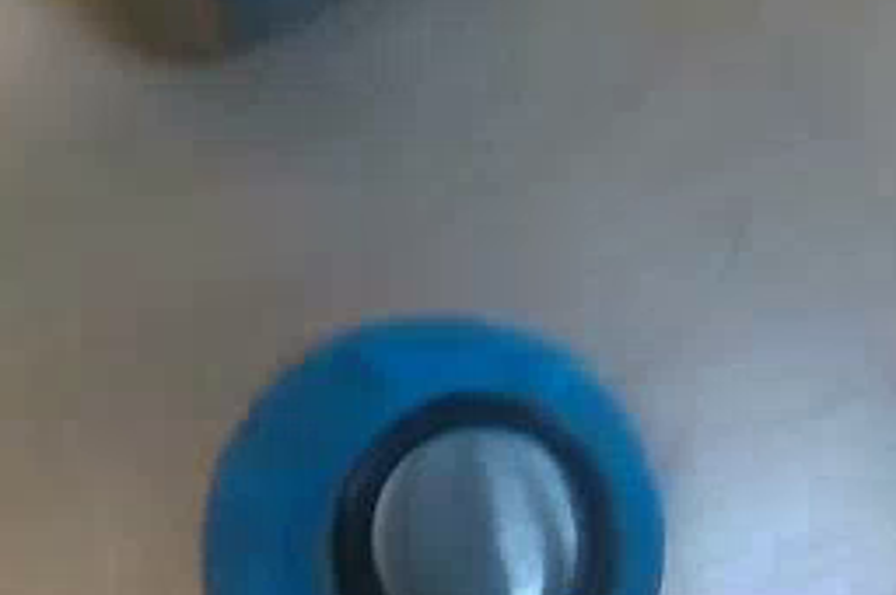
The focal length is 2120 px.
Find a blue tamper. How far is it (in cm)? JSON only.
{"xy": [439, 533], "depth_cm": 17.5}
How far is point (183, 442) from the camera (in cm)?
23.9
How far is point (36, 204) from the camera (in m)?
0.244
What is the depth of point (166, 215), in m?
0.245
